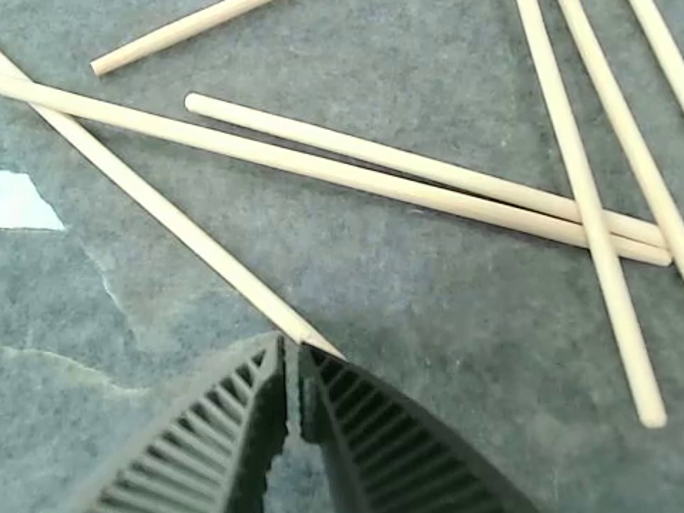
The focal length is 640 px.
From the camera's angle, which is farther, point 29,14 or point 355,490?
point 29,14

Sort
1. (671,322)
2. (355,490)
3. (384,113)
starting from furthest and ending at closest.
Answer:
(384,113) > (671,322) > (355,490)

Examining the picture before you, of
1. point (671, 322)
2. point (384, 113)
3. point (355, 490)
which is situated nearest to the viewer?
point (355, 490)

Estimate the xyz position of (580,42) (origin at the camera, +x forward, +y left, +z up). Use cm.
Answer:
(19.5, -7.2, 6.5)

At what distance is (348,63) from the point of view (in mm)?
194

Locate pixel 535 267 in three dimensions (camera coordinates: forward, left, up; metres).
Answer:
(0.171, -0.051, -0.003)

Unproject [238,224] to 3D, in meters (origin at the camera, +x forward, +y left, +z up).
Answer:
(0.175, 0.028, 0.009)

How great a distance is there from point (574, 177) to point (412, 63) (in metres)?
0.059

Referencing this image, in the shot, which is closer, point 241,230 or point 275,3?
point 241,230

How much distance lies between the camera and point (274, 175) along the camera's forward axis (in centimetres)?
18.0

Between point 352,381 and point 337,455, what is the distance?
0.78 inches

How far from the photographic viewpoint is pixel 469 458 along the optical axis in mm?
92

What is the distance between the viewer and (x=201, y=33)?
0.197 m

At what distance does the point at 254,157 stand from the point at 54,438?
3.43 inches

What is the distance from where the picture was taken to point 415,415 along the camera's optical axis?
103 millimetres

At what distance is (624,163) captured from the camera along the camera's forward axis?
183mm

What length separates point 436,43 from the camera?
0.646ft

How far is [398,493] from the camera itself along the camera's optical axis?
86 mm

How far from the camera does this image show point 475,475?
0.088 meters

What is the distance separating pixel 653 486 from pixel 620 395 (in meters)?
0.022

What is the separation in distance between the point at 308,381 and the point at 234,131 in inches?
3.74

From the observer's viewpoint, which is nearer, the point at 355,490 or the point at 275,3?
the point at 355,490

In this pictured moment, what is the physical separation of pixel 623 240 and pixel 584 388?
0.134 ft
